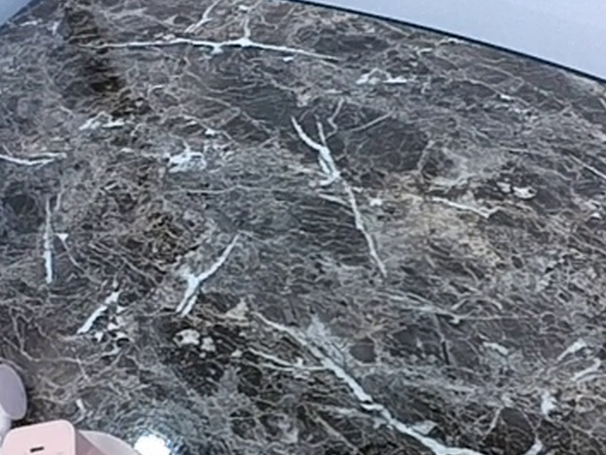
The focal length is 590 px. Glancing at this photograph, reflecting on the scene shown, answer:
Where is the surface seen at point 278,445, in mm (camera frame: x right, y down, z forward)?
(-15, 122, 317)

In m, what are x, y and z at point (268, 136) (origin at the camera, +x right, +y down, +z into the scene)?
(-0.028, -0.073, 0.473)

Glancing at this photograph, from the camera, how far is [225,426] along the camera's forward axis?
327 mm

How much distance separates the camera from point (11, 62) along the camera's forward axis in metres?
0.606

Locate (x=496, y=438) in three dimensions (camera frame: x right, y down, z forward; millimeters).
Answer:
(108, 119, 304)

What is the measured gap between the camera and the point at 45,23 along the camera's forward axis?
0.650 m

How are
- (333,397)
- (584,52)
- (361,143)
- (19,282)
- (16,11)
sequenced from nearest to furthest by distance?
(333,397) → (19,282) → (361,143) → (584,52) → (16,11)

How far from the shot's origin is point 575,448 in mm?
293

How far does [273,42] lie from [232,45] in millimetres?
41

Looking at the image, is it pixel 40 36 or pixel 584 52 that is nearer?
pixel 584 52

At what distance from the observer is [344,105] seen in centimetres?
48.7

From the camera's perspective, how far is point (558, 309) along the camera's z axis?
0.349m

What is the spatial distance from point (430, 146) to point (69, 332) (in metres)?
0.299

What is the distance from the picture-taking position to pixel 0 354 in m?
0.373

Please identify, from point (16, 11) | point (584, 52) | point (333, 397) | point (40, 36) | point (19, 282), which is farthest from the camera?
point (16, 11)

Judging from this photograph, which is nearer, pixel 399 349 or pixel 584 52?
pixel 399 349

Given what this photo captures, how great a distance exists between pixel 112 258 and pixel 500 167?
0.296 metres

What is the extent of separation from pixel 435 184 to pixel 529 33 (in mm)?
219

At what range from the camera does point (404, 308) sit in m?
0.363

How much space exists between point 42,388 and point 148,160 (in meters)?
0.202

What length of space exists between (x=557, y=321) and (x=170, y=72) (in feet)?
1.335

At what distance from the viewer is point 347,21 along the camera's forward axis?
1.872 ft

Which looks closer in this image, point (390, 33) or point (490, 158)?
point (490, 158)
